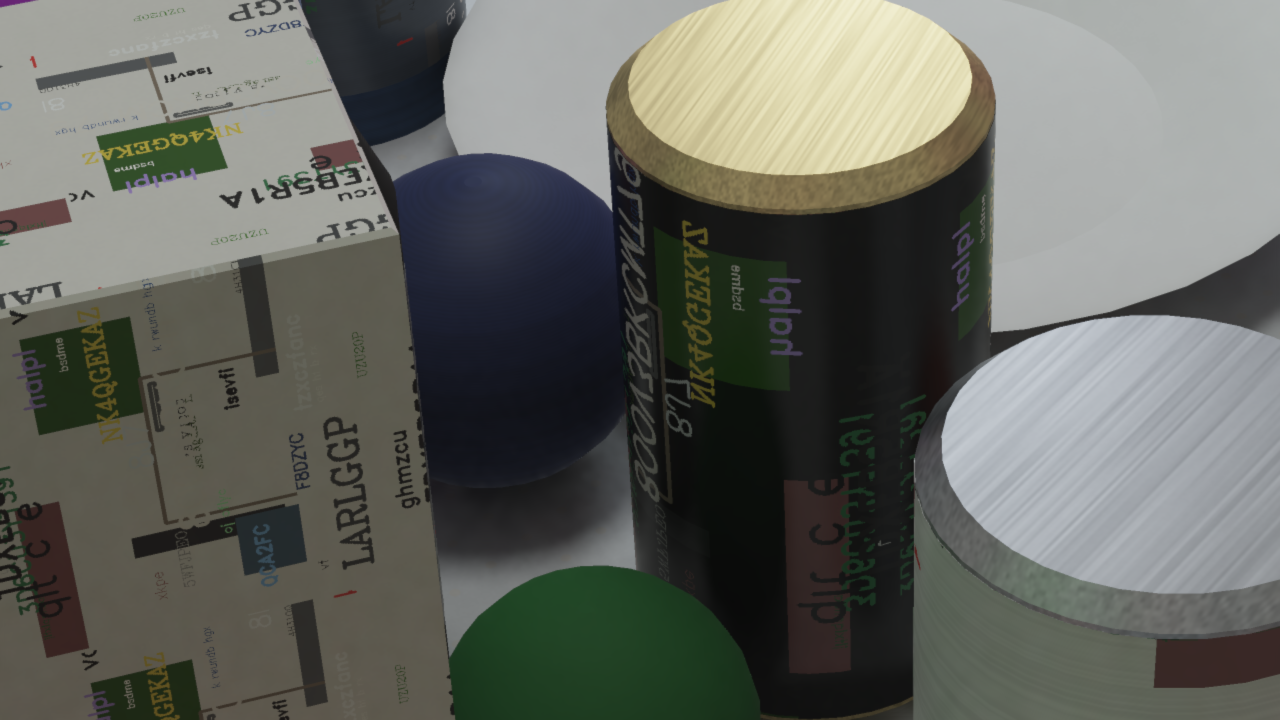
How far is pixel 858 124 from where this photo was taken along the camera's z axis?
52.9 cm

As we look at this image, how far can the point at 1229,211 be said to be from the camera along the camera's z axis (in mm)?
690

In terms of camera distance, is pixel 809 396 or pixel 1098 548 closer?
pixel 1098 548

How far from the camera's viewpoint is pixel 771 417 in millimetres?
544

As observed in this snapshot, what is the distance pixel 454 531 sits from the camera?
64.1cm

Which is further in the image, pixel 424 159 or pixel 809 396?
pixel 424 159

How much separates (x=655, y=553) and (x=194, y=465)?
0.572 feet

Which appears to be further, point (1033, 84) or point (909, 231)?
point (1033, 84)

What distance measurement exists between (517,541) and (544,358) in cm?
4.6

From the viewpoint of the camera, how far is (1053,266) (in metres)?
0.689

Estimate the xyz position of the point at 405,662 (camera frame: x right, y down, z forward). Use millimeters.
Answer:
(-33, 43, 452)

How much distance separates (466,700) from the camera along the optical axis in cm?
53.6

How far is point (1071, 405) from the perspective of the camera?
0.487m

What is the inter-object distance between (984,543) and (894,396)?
83 mm

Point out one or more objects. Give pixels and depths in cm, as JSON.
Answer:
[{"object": "ball", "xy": [510, 317], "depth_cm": 60.8}]

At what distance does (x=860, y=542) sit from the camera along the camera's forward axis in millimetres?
561

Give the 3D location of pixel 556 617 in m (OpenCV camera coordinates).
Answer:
(-0.014, 0.043, 0.535)

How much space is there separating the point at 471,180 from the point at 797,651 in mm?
115
